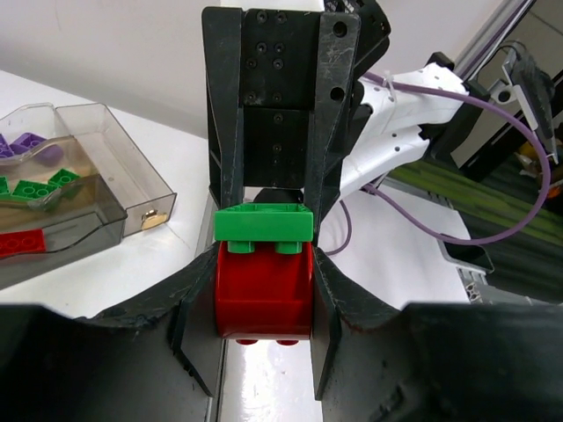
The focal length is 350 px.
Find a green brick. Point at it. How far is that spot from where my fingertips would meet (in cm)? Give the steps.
Where the fingertips would meet: at (267, 252), depth ≈ 14.9 cm
Green brick: at (244, 221), depth ≈ 10.9 cm
Forward = object depth - fingertip depth = 10.9 - 14.9 = -4.0 cm
Right of the fingertips ≈ -0.5 cm
Down from the fingertips ≈ -1.4 cm
Distance = √(forward² + right² + down²) = √((-4.0)² + (-0.5)² + (-1.4)²) = 4.3 cm
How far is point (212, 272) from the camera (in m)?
0.113
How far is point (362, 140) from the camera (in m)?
0.381
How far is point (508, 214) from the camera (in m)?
3.017
